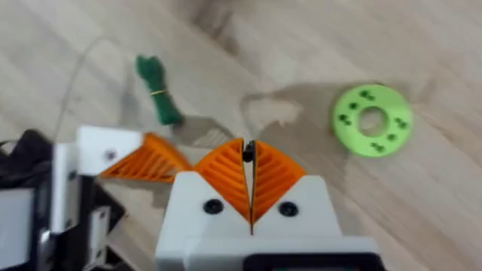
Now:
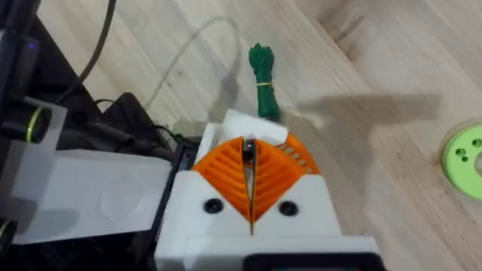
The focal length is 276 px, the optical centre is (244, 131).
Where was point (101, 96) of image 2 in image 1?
[4, 138]
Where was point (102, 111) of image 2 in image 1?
[8, 152]
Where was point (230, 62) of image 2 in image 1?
[123, 78]
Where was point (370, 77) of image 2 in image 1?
[253, 66]
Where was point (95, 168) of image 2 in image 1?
out of view
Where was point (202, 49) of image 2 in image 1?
[93, 71]
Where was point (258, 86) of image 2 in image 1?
[151, 96]
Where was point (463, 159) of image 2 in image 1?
[347, 123]
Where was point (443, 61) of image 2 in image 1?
[311, 37]
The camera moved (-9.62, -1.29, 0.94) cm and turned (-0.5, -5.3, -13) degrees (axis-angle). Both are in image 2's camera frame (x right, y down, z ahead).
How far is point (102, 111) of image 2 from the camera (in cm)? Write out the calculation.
Same point in image 1: (8, 152)
Lens distortion: small
Without the rotation = (8, 152) rotated by (0.5, 5.3, 13) degrees = (50, 101)
Disparity in x = 50 - 102 = -52 px
Pixels from centre = 50 - 244 = -194 px
Depth = (focal length * move right - pixels from centre * move ahead) / disparity = (276 * (-9.62) - (-194) * 0.94) / (-52) = (-2655.12 - (-182.36)) / (-52) = -2472.76 / (-52) = 47.6 cm
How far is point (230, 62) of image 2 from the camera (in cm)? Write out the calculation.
Same point in image 1: (123, 78)
Lens distortion: small
Without the rotation = (123, 78) rotated by (0.5, 5.3, 13) degrees = (167, 55)
Disparity in x = 167 - 230 = -63 px
Pixels from centre = 167 - 244 = -77 px
Depth = (focal length * move right - pixels from centre * move ahead) / disparity = (276 * (-9.62) - (-77) * 0.94) / (-63) = (-2655.12 - (-72.38)) / (-63) = -2582.74 / (-63) = 41.0 cm
